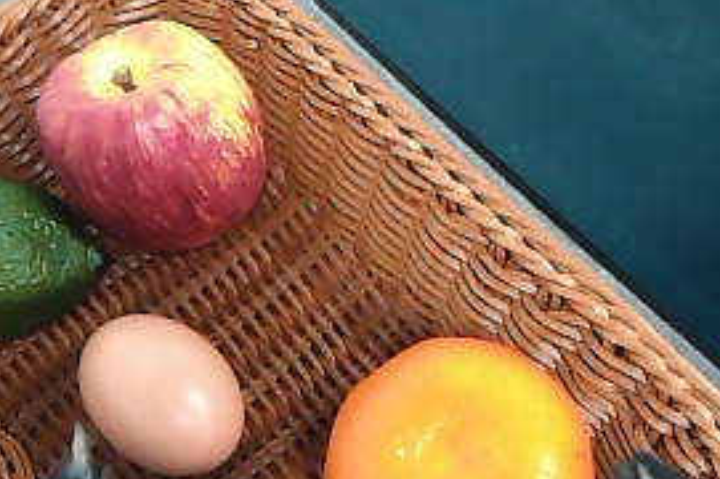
**From this vantage point, how far off is the basket near (381, 246)? No need to be exact. Answer in a sentence.**
The z-distance from the camera to the basket near (381, 246) is 41 cm.

**Tell me the width of the red apple near (152, 134) in the real world. No need to be exact. Answer in a sentence.**
The red apple near (152, 134) has a width of 7 cm.

**I'm about to grab the egg near (163, 395). How wide is it? No need to be exact. Answer in a sentence.**
To fit around the egg near (163, 395), the fingers should spread 6 cm.

**Could you tell me how far apart the basket near (381, 246) and the red apple near (152, 134) really are? No need to be exact. Answer in a sentence.**
A straight line from the basket near (381, 246) to the red apple near (152, 134) would be 9 cm long.

**How far away does the egg near (163, 395) sit from the point where this was shot? No need to be exact. Answer in a sentence.**
The range from the camera to the egg near (163, 395) is 36 cm.

